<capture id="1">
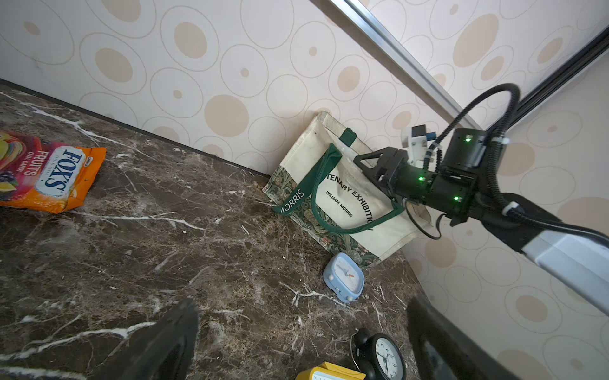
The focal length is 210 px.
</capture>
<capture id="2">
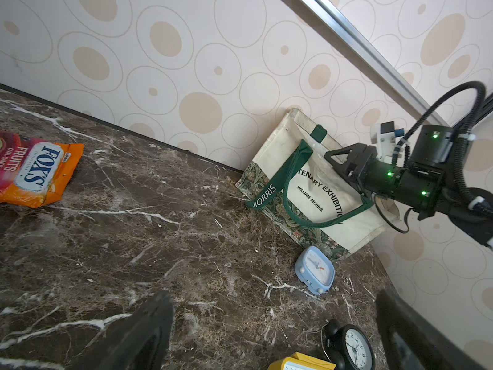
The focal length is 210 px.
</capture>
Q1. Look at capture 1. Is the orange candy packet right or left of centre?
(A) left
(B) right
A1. (A) left

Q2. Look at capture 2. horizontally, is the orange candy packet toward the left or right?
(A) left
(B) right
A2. (A) left

